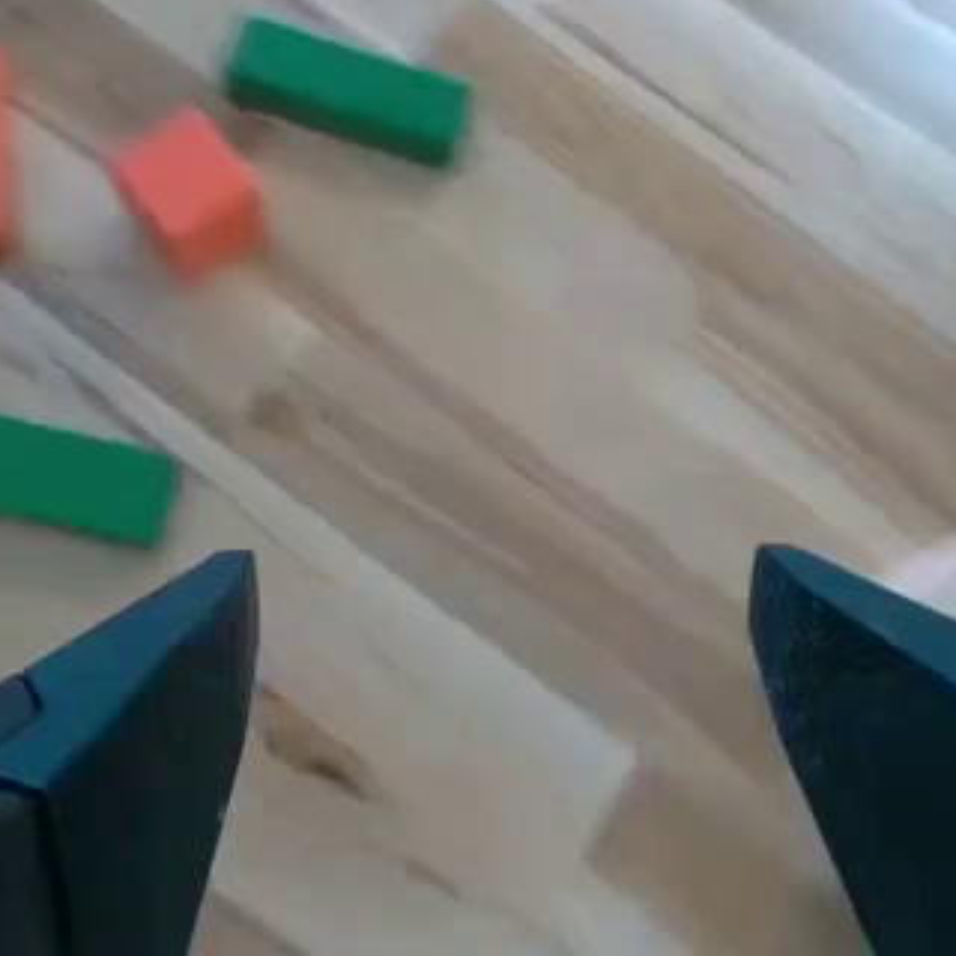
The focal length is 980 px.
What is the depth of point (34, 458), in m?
0.257
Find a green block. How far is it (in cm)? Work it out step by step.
Location: (31, 473)
Endpoints: (15, 519), (35, 425)
Apparent span = √((35 - 15)² + (519 - 425)²) = 96 px
True span ≈ 2.5 cm
Distance = focal length × true span / apparent span = 980 × 2.5 / 96 = 25.5 cm
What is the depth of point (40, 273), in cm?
28.4
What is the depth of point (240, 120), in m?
0.304
